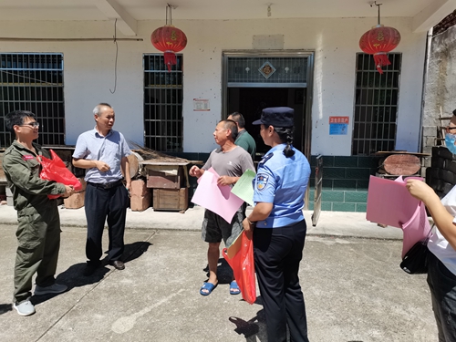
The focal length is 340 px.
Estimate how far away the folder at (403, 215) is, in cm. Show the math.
Endpoints: (401, 176), (401, 258)
Physical span ≈ 40.3 cm
Apparent span = 258 - 176 = 82 px
Depth = focal length × physical span / apparent span = 340 × 40.3 / 82 = 167.1 cm
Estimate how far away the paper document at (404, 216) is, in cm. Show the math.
Endpoints: (401, 176), (401, 257)
Physical span ≈ 39.9 cm
Apparent span = 257 - 176 = 81 px
Depth = focal length × physical span / apparent span = 340 × 39.9 / 81 = 167.5 cm
